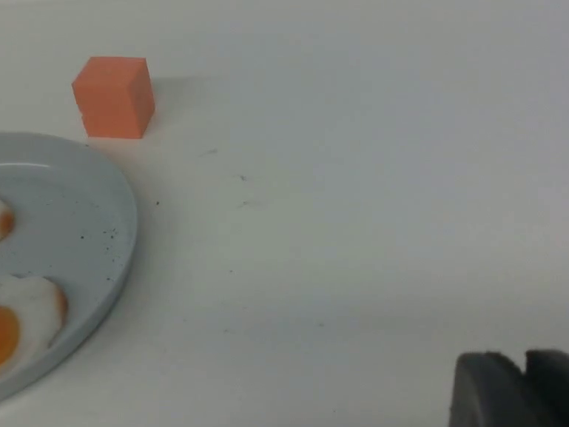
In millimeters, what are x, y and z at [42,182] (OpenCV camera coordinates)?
(-136, -18, 372)

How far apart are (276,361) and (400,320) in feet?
0.189

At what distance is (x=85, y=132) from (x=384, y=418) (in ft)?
0.849

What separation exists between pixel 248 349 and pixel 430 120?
19.2 centimetres

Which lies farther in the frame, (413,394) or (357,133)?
(357,133)

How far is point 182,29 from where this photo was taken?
1.658 feet

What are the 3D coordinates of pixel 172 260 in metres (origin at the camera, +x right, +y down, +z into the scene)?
(-0.055, 0.023, 0.327)

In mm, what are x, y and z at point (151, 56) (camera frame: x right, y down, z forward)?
(-95, -112, 479)

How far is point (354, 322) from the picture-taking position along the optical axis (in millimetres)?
294

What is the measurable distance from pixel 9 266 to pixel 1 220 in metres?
0.032

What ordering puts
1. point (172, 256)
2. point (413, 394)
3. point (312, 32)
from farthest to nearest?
point (312, 32), point (172, 256), point (413, 394)

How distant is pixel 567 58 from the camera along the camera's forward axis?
1.458 ft

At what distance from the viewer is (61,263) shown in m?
0.324

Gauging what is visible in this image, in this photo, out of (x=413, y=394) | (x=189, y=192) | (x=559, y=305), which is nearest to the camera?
(x=413, y=394)

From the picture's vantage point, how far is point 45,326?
28.5 centimetres

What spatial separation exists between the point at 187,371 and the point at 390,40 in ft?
0.966

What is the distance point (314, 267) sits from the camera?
0.319 meters

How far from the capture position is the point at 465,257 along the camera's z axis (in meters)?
0.320

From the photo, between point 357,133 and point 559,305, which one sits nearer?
point 559,305

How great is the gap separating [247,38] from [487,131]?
190 mm

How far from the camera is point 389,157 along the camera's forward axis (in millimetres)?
379

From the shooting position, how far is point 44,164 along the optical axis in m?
0.381
